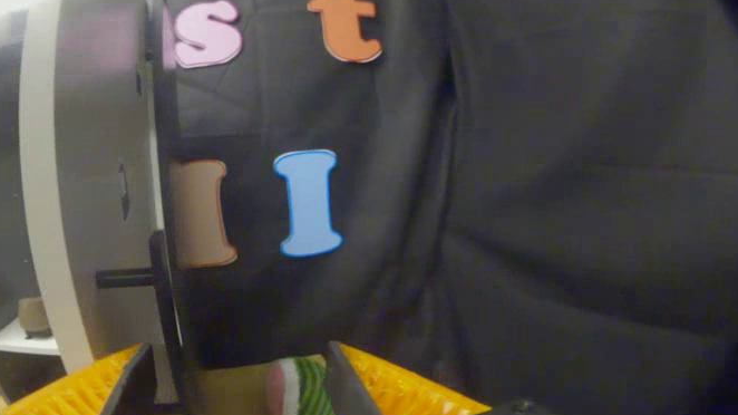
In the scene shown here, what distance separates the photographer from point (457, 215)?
1027 millimetres

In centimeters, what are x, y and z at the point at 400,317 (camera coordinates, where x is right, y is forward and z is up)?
(11.4, 107.8, -37.8)

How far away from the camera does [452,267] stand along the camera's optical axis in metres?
1.042

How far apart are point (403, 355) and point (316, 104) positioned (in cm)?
92.1

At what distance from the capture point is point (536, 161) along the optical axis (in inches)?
31.13

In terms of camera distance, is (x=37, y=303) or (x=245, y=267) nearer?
(x=37, y=303)

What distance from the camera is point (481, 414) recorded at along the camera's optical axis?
0.274 feet

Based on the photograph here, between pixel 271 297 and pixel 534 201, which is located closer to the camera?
pixel 534 201

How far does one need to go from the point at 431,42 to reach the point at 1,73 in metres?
1.069

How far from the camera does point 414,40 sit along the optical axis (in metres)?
0.941

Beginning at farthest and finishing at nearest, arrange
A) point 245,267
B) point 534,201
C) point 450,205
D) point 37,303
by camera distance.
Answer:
point 450,205
point 245,267
point 534,201
point 37,303

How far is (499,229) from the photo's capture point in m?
0.897

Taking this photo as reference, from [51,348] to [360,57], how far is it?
101.9 cm

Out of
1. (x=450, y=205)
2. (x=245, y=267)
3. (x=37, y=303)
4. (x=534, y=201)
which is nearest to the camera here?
(x=37, y=303)

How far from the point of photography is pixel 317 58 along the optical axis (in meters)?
0.896

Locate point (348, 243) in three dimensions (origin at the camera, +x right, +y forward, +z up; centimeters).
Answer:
(-5.4, 99.1, -11.2)

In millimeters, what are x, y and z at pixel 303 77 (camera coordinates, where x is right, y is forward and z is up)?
(-153, 894, 390)

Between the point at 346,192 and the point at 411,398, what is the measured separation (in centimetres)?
87.5

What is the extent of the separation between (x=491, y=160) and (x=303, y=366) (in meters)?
0.717

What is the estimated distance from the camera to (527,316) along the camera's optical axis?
2.659 ft

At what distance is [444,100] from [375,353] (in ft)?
2.886

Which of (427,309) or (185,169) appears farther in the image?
(427,309)

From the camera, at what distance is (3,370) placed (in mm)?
318
